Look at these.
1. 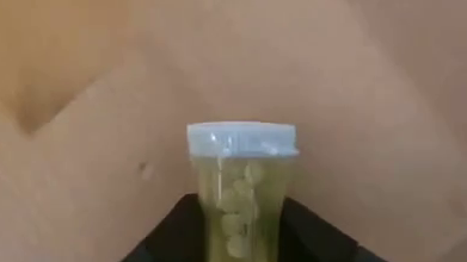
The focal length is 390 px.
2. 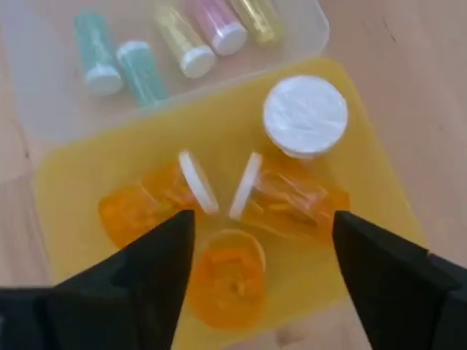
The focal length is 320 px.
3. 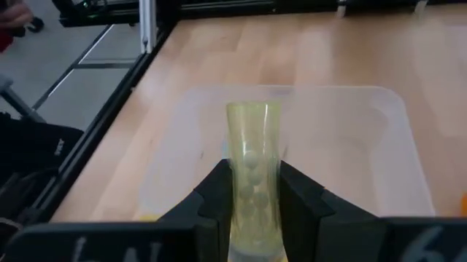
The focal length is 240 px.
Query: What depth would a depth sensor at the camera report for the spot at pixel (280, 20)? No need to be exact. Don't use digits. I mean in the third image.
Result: Forty centimetres
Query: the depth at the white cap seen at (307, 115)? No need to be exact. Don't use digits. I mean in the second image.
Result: Seventeen centimetres
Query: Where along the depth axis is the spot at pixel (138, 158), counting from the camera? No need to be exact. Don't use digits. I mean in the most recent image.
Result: Twenty-seven centimetres
